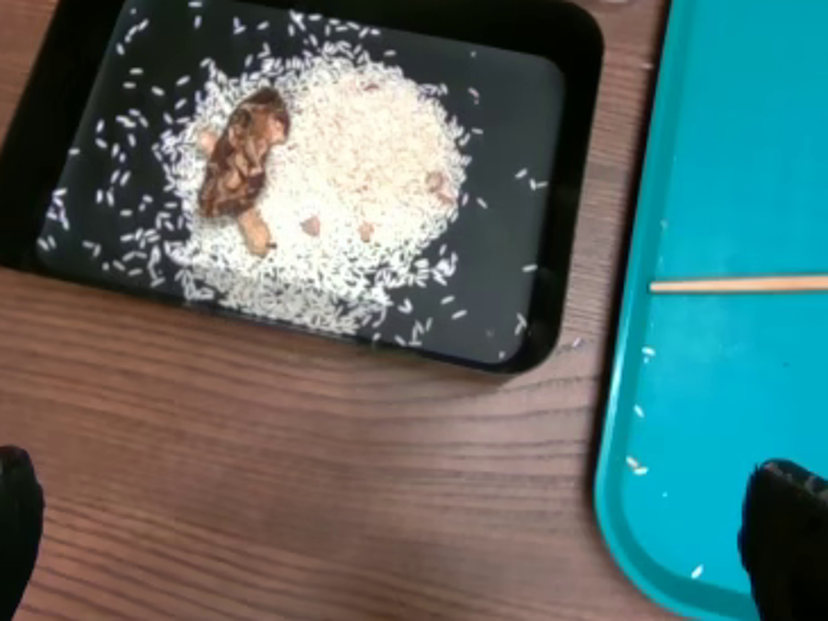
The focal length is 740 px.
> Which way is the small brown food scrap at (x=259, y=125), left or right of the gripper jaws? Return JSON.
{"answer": "left"}
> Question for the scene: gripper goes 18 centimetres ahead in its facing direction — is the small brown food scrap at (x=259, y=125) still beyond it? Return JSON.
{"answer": true}
